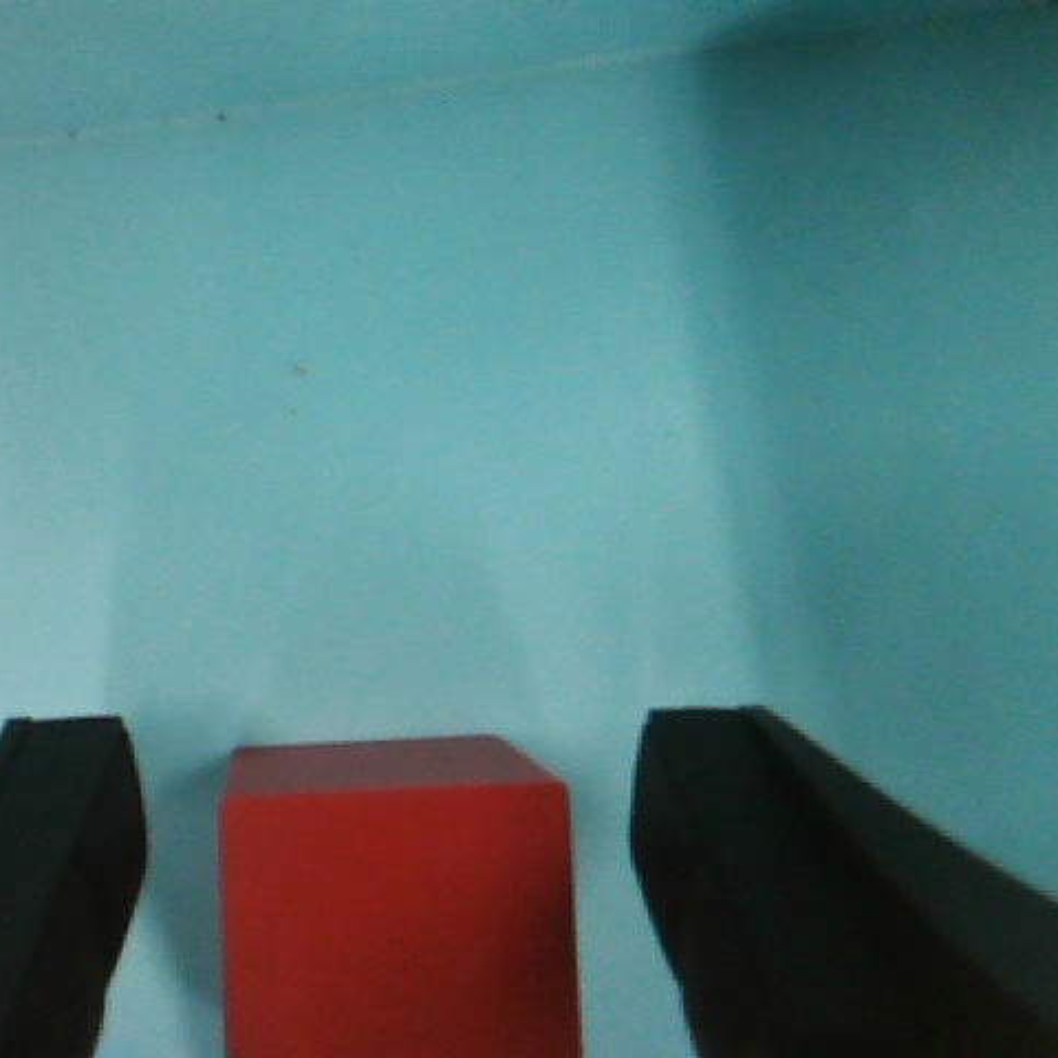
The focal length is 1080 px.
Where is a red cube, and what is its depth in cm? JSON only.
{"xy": [400, 871], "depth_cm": 11.2}
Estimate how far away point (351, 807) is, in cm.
11.1
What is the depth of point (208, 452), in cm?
15.1
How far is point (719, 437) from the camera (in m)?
0.156
